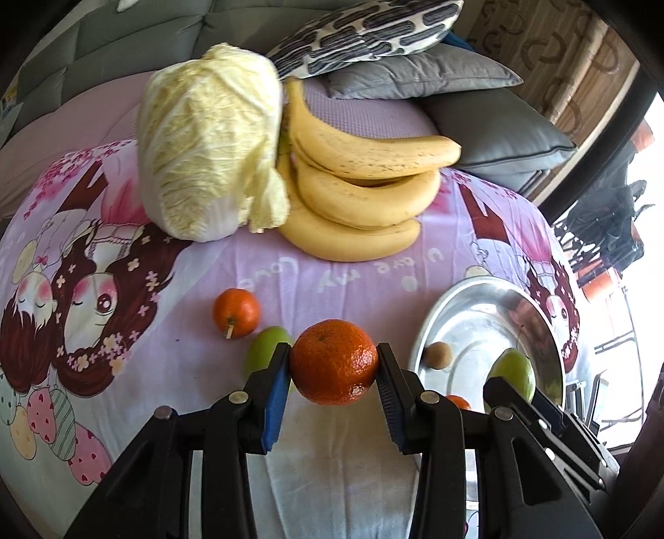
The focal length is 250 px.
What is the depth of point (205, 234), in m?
0.193
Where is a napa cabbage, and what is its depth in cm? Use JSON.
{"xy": [208, 154], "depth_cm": 11.7}
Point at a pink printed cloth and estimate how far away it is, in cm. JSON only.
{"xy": [125, 353], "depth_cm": 16.0}
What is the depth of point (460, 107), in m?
0.379
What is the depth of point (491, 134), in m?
0.347
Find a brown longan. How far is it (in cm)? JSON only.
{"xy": [439, 355], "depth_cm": 19.8}
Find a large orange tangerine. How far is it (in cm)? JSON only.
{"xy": [334, 362], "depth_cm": 9.9}
